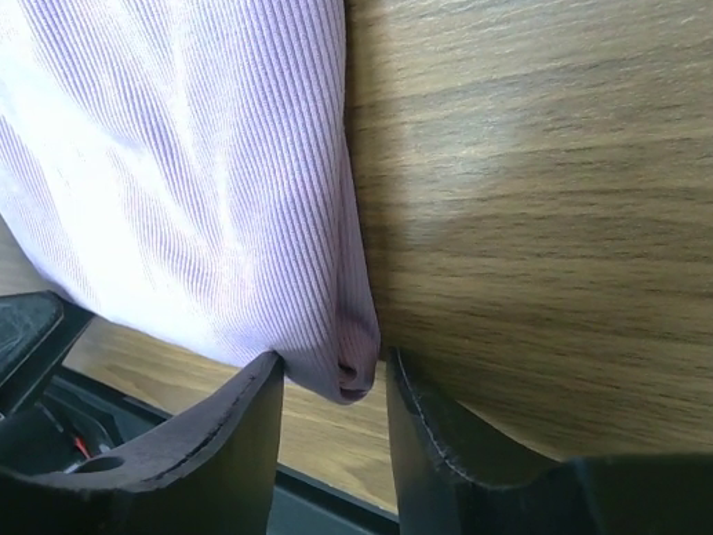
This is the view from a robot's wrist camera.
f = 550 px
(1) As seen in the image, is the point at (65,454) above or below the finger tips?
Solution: below
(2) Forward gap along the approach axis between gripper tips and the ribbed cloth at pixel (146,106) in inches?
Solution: 1.7 in
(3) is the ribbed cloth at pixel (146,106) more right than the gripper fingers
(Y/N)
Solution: N
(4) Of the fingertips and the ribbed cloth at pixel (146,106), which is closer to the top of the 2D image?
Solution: the ribbed cloth at pixel (146,106)
